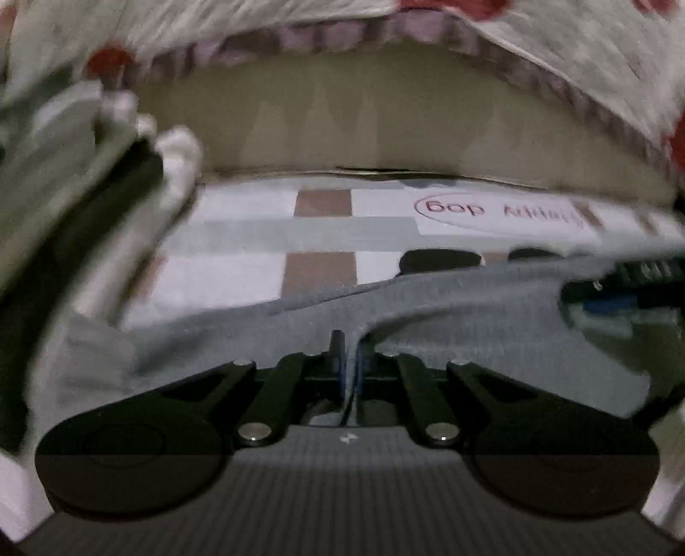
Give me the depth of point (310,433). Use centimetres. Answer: 6.1 cm
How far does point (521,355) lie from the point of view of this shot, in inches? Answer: 7.6 in
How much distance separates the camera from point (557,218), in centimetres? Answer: 37.8 cm
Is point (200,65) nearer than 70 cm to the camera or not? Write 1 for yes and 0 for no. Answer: 1
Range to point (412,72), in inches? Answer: 14.3 in
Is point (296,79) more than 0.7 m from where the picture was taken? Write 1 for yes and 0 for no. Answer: 0
